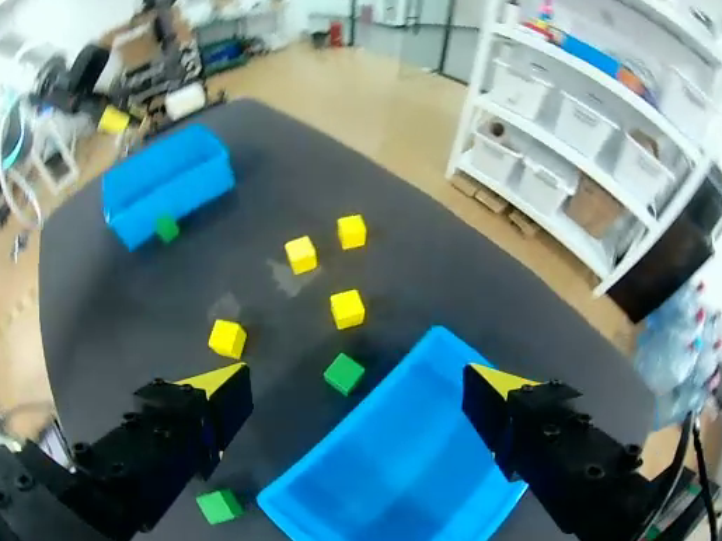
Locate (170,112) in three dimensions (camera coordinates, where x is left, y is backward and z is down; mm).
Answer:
(1570, -1798, -1276)

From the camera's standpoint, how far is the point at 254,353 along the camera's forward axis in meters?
0.31

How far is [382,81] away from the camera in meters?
2.42

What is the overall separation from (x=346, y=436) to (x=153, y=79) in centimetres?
341.8

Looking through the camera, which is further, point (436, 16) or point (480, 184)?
point (436, 16)

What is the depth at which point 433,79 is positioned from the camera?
2588mm

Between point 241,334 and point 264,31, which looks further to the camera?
point 264,31

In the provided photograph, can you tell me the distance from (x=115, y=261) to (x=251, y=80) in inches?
114.93

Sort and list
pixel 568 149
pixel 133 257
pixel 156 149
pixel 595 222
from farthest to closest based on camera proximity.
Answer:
pixel 595 222 > pixel 568 149 > pixel 156 149 > pixel 133 257

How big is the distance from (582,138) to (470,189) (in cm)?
71.9

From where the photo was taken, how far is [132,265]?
14.47 inches

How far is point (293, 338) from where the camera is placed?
12.87 inches

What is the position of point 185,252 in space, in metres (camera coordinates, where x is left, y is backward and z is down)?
(0.261, -0.386, -0.025)

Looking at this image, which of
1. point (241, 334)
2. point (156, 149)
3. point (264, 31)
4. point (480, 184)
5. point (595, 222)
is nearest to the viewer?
point (241, 334)

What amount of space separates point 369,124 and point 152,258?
1.90m

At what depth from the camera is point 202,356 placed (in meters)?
0.30

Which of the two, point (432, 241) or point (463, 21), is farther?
point (463, 21)

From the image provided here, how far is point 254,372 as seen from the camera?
30.1 centimetres

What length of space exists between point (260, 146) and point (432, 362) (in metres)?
0.51

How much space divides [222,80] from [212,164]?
3131 millimetres

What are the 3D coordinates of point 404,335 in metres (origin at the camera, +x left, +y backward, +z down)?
(-0.050, -0.335, 0.075)

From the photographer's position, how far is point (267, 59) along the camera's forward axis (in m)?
2.87

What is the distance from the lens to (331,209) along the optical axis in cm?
44.3
